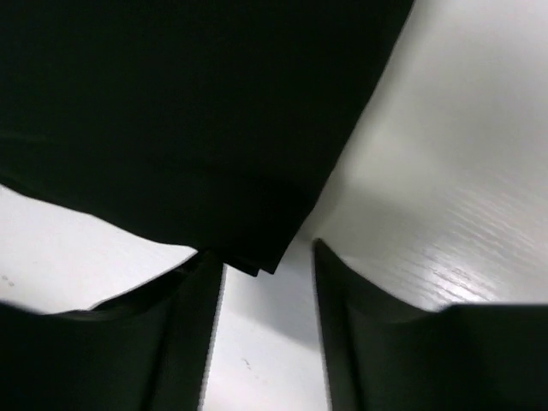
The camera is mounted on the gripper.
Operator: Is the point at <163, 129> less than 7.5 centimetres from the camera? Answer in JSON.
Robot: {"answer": false}
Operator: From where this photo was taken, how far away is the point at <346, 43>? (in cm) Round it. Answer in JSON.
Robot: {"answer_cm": 11}
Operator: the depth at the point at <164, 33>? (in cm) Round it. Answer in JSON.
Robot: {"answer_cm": 12}
